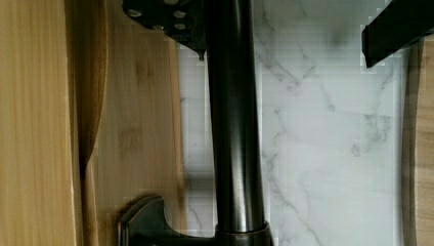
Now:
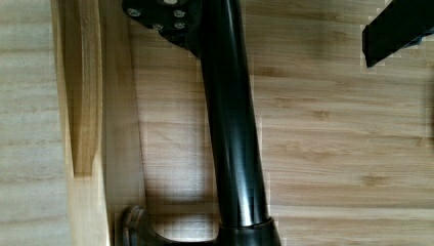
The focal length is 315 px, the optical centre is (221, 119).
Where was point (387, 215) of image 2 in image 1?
out of view
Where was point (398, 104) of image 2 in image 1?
out of view
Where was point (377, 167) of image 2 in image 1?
out of view
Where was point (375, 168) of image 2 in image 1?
out of view
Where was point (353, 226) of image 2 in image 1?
out of view
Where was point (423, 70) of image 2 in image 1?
out of view
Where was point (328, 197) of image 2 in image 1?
out of view
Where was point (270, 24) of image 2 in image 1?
out of view
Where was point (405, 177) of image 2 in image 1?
out of view
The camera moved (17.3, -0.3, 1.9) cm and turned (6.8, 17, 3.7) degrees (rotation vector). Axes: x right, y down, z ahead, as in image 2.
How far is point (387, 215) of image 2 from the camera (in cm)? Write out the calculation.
Match in image 1: out of view, so can't triangulate
Depth: about 22.0 cm
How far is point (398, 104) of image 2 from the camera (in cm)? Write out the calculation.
Match in image 1: out of view, so can't triangulate
Depth: about 22.9 cm
